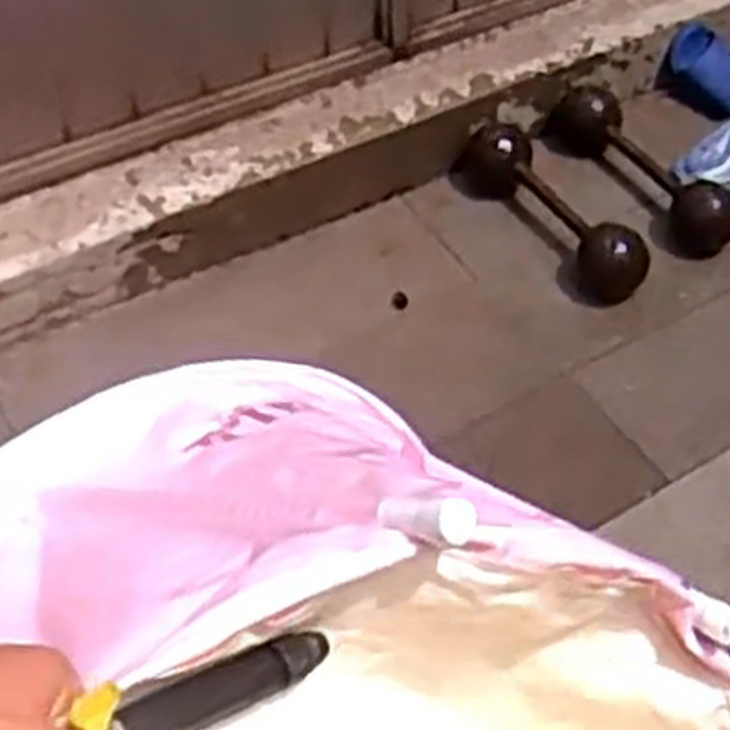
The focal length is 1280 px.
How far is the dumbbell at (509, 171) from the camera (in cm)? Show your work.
Opposite edges: (470, 135), (637, 289)
Actual size: about 32.3 cm
Size in the image = sqrt((637 - 470)^2 + (289 - 135)^2) = 227 px
Distance from the camera = focal length * actual size / size in the image = 1280 * 32.3 / 227 = 182.1 cm
